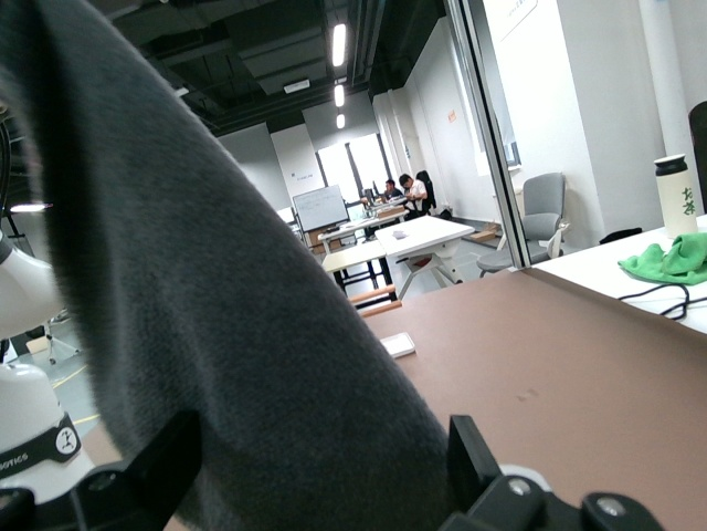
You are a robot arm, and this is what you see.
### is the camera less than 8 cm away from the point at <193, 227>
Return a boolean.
False

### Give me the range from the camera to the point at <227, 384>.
14.3 cm

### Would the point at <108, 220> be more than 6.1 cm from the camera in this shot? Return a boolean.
True

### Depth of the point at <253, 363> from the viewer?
14.2 cm

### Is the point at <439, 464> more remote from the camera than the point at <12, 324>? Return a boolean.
False

